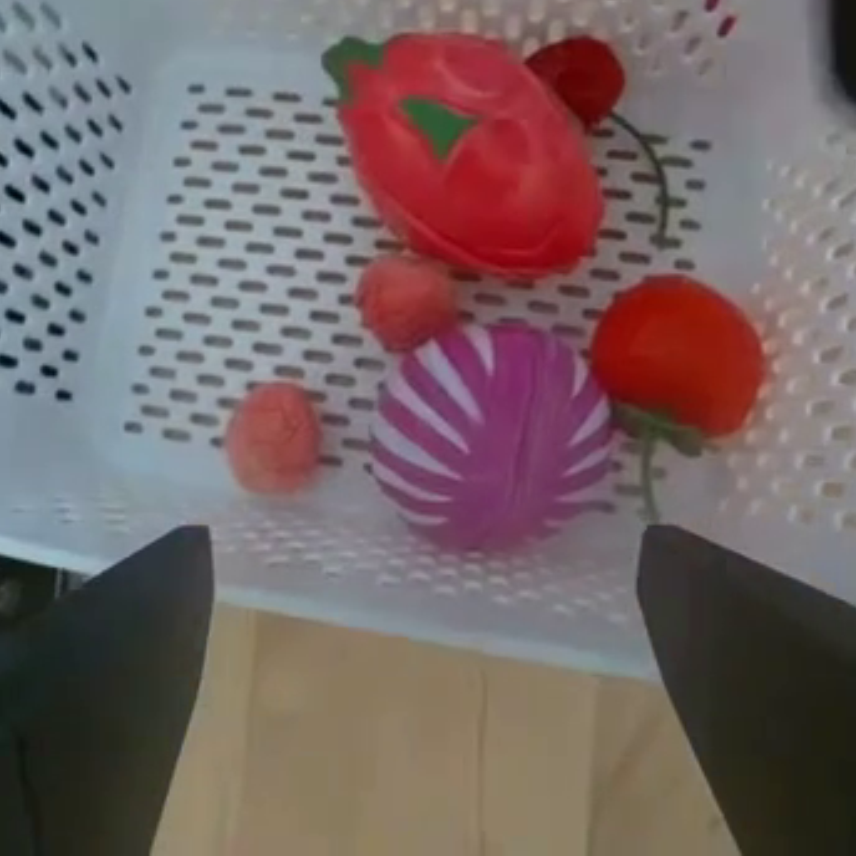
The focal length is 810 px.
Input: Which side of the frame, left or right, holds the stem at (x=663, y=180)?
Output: right
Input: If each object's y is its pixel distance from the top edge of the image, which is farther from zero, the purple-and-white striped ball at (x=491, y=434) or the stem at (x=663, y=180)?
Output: the purple-and-white striped ball
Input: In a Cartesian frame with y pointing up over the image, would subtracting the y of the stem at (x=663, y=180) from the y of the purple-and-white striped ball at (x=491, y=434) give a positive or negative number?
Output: negative
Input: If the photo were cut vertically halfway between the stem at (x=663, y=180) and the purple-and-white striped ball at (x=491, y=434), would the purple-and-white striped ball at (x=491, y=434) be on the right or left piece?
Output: left
